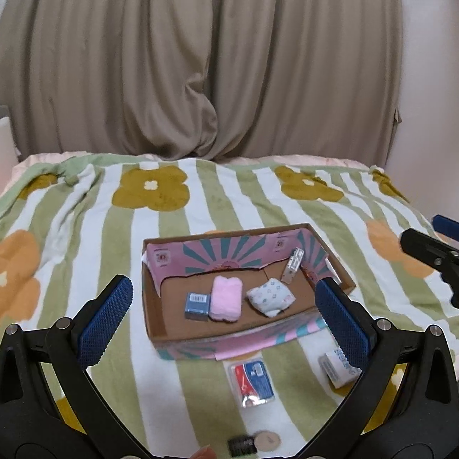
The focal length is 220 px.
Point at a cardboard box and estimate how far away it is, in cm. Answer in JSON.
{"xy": [178, 267], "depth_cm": 38.2}
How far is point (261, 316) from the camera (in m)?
0.347
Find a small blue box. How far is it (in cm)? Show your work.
Location: (197, 303)
Edge pixels: (185, 305), (209, 308)
Size in the image = sqrt((209 - 185)^2 + (308 - 305)^2) = 24 px
True size: about 3.7 cm
Depth = focal length * true size / size in the image = 220 * 3.7 / 24 = 33.9 cm
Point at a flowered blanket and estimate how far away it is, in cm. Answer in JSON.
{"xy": [74, 224], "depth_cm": 47.2}
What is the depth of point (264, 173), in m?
0.807
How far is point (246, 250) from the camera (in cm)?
40.1
